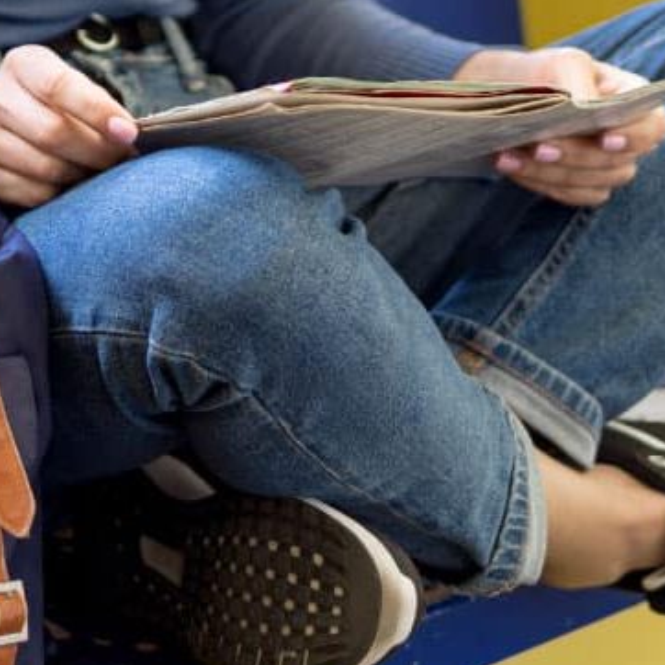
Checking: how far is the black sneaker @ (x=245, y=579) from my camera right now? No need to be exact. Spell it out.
one hundred thirty-six centimetres
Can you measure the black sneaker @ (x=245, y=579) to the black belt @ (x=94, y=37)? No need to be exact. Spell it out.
forty-three centimetres
